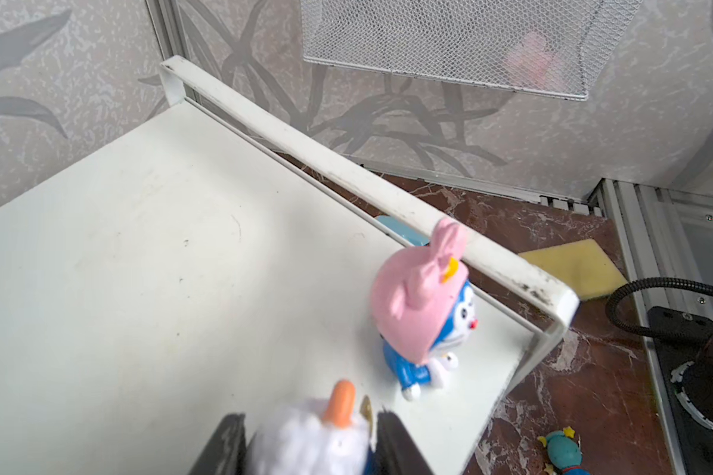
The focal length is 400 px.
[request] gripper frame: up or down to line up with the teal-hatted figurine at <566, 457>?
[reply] down
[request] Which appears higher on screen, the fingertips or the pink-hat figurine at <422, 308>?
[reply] the pink-hat figurine at <422, 308>
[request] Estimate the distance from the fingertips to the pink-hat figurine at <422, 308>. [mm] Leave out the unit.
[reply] 39
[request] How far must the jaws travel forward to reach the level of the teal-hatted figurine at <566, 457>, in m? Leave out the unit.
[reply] 0.18
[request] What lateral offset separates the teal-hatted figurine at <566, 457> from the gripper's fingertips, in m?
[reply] right 0.25
